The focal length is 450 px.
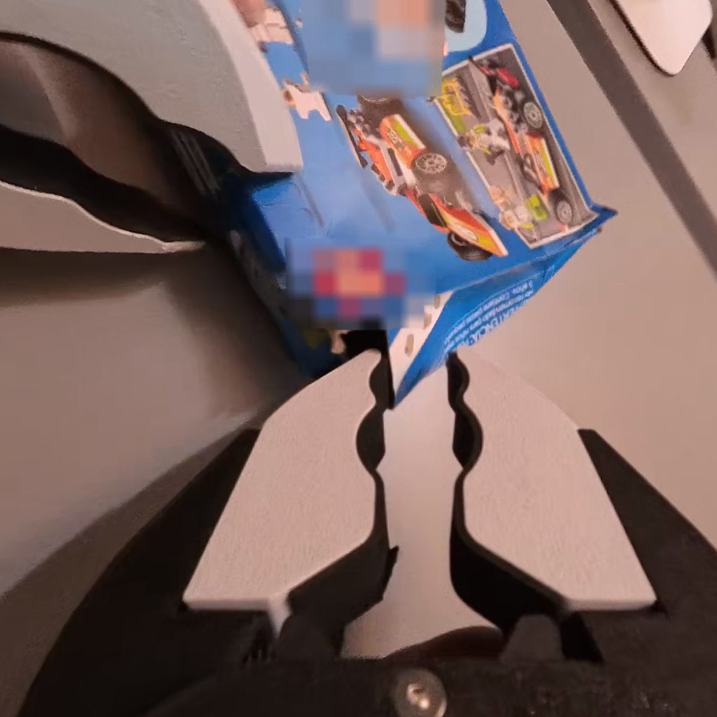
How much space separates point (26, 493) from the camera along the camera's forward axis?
129 millimetres

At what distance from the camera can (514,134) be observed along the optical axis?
0.173 meters

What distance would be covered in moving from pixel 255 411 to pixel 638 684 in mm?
129

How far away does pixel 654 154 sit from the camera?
11.81 inches

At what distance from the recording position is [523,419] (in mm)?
93

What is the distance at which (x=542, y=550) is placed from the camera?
0.212 ft

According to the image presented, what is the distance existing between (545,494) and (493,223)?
112 millimetres

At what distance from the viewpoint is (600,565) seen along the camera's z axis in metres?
0.061

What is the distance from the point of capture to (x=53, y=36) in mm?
82

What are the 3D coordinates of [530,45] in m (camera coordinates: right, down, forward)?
(0.106, -0.186, 0.267)

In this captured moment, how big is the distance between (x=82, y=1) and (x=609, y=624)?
11.9 centimetres

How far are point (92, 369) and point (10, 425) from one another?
0.076 feet

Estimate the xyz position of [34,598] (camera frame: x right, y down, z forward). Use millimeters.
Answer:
(-80, 62, 124)

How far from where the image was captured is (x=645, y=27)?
327mm

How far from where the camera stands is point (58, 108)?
15.8 centimetres

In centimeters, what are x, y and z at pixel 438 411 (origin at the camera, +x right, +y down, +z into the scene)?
(3.6, 2.3, 18.3)
